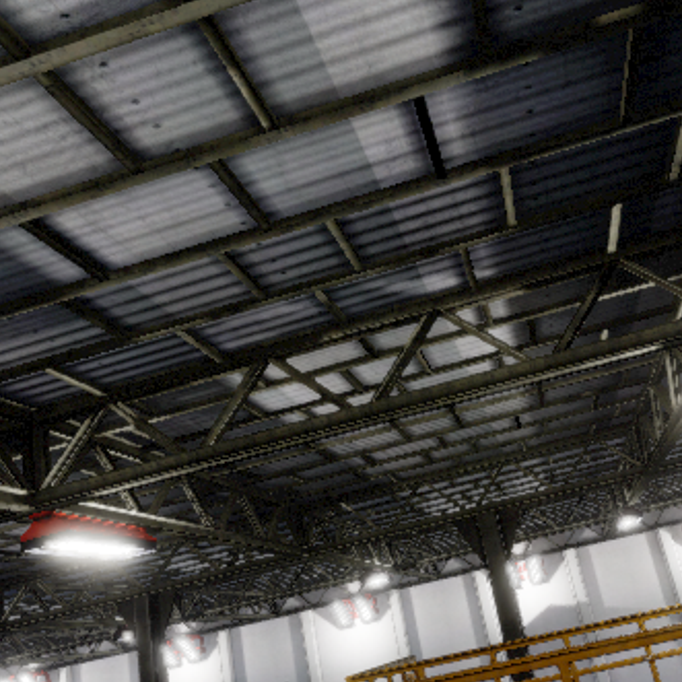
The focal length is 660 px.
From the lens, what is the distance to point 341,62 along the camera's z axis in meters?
4.31

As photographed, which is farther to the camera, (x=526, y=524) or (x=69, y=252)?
(x=526, y=524)

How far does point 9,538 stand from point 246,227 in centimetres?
1003

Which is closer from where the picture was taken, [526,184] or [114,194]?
[114,194]

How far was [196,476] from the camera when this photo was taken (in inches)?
429

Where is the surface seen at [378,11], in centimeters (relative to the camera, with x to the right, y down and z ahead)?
(25, -180, 403)

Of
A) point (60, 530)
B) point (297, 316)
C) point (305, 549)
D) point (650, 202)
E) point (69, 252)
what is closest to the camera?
point (69, 252)

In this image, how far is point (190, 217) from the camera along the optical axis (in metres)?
5.43

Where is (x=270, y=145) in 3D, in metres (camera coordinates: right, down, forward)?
(-0.42, -1.27, 4.85)

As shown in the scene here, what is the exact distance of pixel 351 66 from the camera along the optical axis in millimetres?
4345

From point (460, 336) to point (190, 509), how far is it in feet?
25.8

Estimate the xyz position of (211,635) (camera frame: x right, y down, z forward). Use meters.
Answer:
(-5.85, 13.56, 29.82)

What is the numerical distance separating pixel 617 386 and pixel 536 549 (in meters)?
18.3

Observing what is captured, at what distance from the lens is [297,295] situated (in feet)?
21.3

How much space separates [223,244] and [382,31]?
7.11ft

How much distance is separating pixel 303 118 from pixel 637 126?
2.47m

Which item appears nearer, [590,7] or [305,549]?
[590,7]

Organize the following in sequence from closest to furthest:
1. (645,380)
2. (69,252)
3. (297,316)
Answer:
(69,252)
(297,316)
(645,380)

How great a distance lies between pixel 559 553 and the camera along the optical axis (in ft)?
85.5

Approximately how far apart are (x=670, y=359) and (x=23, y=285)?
307 inches

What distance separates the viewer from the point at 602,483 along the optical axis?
41.5 ft

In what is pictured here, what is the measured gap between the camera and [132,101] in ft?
14.5

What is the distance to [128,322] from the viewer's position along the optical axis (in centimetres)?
669
